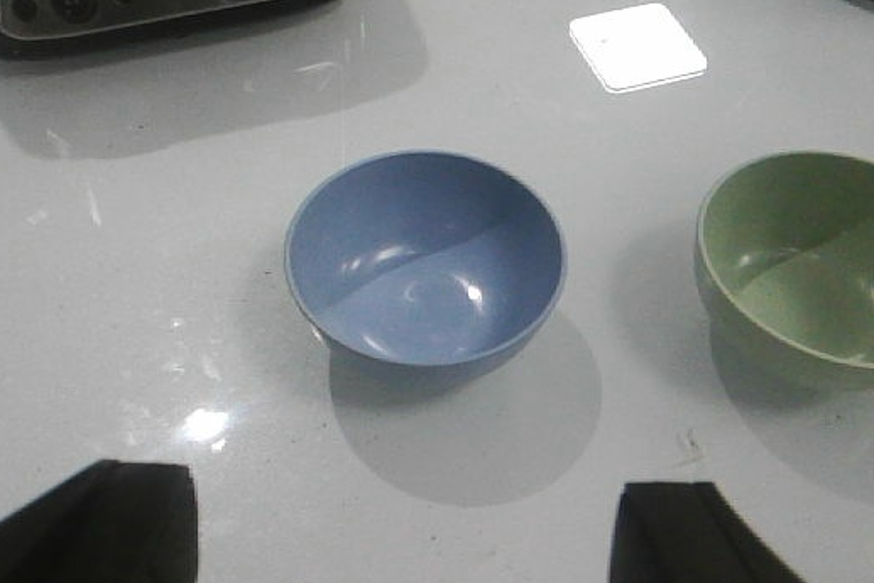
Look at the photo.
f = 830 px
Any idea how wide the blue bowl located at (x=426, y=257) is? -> Roughly 0.132 m
